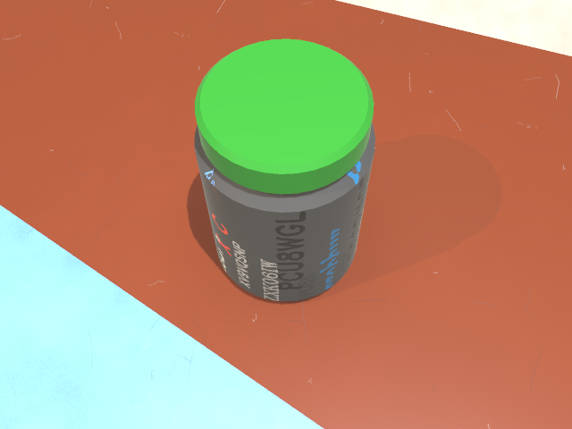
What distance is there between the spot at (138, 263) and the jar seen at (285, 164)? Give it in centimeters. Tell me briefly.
Approximately 12.1 cm.

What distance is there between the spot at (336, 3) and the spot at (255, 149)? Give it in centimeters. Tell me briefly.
Approximately 21.8 cm.

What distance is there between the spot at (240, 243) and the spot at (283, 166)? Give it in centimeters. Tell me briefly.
Approximately 5.2 cm.

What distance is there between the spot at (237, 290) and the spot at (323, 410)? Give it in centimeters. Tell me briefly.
Approximately 6.4 cm.

